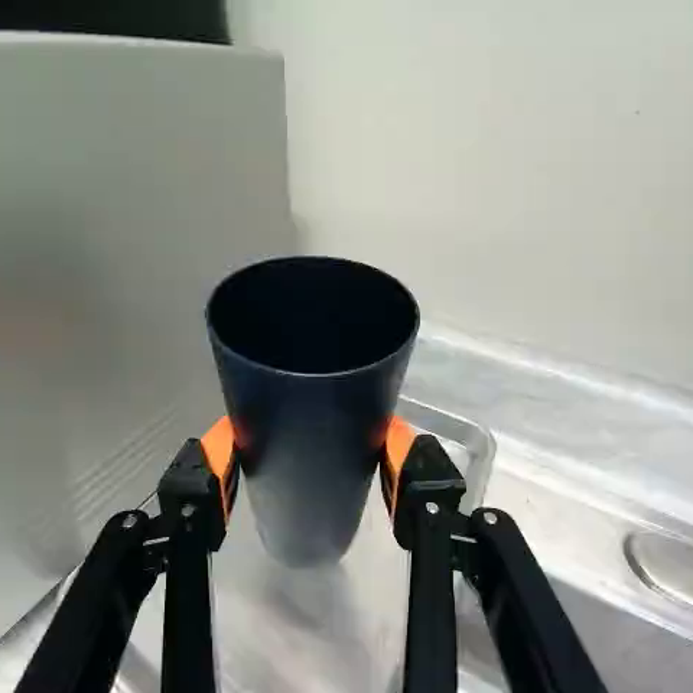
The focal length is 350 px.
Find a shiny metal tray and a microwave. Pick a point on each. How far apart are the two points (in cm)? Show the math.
Shiny metal tray: at (474, 441), depth ≈ 34.5 cm
Microwave: at (49, 289), depth ≈ 17.7 cm
Difference in the image plane ≈ 32.2 cm
Depth difference = 34.5 - 17.7 = 16.8 cm
Distance = √(difference in the image plane² + depth difference²) = √(32.2² + 16.8²) = 36.3 cm
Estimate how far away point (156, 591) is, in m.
0.260
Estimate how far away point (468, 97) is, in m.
0.265
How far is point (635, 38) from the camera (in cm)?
20.4
